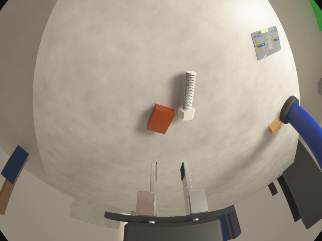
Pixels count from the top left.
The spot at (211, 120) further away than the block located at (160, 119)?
yes
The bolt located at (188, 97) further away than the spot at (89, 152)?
no
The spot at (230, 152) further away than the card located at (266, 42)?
yes
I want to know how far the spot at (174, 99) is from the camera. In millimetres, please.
200
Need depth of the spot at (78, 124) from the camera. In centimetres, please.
22.1
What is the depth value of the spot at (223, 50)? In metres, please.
0.150
